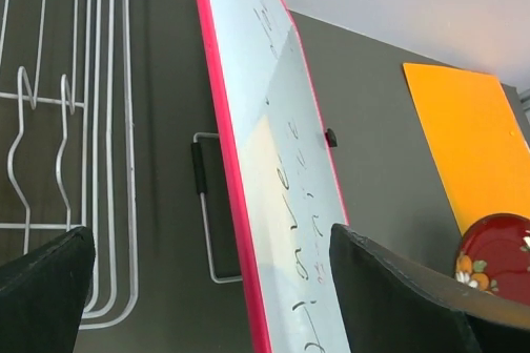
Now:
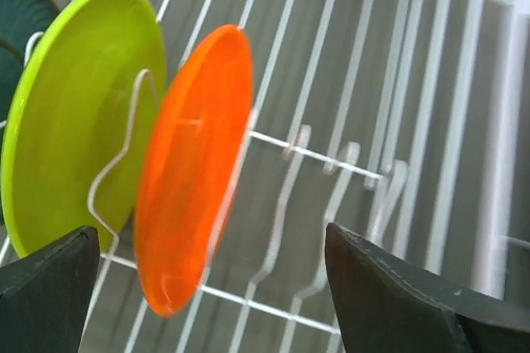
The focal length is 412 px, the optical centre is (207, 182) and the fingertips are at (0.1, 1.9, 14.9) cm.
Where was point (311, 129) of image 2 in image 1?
[25, 69]
